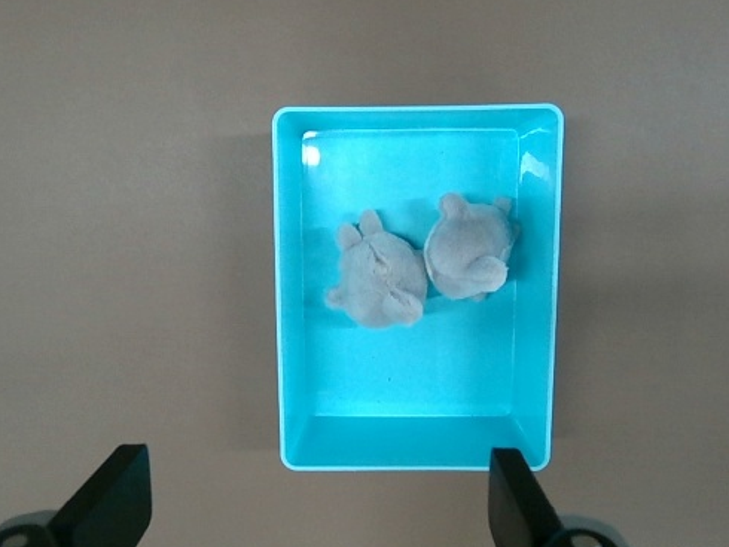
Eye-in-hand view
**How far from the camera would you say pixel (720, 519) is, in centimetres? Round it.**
63

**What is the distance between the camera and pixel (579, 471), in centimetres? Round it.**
63

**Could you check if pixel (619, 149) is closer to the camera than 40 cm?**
no

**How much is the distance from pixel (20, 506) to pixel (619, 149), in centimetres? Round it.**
75

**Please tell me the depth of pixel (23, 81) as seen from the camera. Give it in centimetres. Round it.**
57

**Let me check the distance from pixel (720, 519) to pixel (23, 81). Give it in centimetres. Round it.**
87

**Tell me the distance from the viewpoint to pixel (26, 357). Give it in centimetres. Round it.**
61

